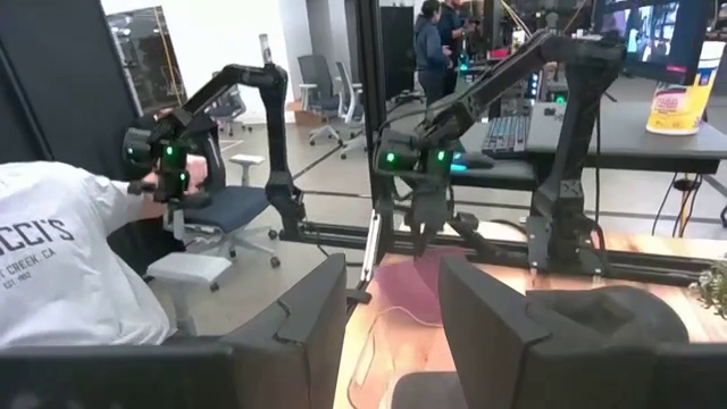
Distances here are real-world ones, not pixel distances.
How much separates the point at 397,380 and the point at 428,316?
0.13 metres

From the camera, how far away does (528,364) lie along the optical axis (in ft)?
0.20

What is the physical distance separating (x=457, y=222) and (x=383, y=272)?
0.18 meters

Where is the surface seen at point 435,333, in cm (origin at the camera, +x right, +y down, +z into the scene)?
(12.7, 21.1, 60.9)

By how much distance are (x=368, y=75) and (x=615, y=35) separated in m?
0.39

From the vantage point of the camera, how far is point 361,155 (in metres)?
4.32

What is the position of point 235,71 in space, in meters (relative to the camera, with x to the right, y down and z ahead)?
(-0.247, -0.270, 0.732)

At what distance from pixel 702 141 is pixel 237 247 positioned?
2.48 metres

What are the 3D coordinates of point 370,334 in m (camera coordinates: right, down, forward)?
(0.020, 0.218, 0.623)

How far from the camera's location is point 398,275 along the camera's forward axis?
70.2 centimetres

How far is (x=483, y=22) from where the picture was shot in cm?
373.1

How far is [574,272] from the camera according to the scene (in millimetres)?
695

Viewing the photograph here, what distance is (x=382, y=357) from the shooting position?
1.896 feet

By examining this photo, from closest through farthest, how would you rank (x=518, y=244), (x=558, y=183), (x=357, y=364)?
(x=357, y=364), (x=558, y=183), (x=518, y=244)

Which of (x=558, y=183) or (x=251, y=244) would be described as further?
(x=251, y=244)

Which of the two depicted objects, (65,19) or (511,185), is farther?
(65,19)

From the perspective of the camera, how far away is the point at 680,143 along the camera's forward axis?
893mm

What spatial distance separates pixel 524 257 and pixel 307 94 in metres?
4.98

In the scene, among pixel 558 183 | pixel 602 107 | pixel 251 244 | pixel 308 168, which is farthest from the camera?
pixel 308 168

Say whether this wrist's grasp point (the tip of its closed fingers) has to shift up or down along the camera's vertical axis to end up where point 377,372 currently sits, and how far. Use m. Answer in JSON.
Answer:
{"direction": "down", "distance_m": 0.232}

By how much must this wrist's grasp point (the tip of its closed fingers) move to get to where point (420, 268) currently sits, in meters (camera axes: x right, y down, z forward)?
(0.106, 0.099, 0.584)

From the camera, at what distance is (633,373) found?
4.1 centimetres

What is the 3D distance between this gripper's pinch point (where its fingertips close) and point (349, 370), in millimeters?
508

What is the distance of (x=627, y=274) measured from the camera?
68.1cm

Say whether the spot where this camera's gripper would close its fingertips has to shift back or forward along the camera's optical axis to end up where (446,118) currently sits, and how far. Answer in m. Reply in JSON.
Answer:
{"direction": "forward", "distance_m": 0.472}

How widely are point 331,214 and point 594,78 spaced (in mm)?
2541

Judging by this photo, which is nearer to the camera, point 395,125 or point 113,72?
point 395,125
